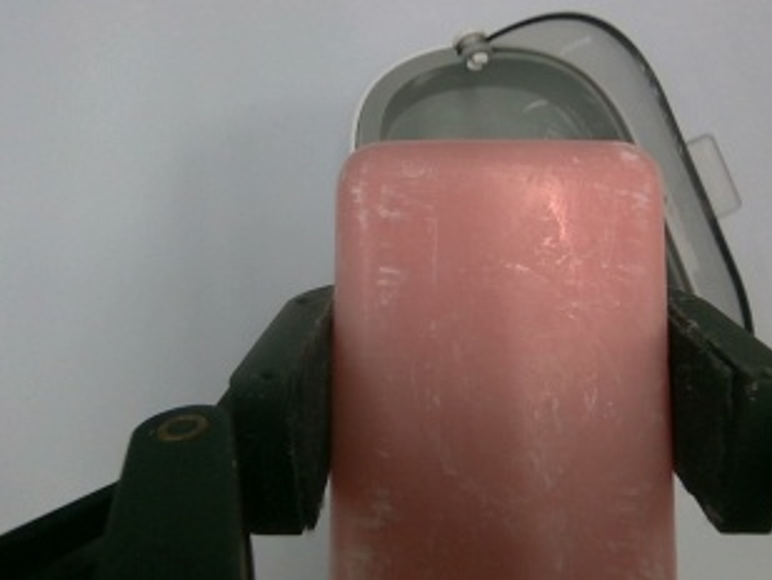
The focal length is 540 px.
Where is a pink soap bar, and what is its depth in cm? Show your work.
Location: (503, 498)
Edges: (336, 371), (665, 371)
Apparent size = 665 - 336 = 329 px
Real size ≈ 5.1 cm
Distance from the camera = focal length · real size / apparent size = 540 · 5.1 / 329 = 8.4 cm
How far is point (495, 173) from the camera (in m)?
0.084
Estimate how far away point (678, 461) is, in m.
0.084
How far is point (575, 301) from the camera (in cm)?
8.2
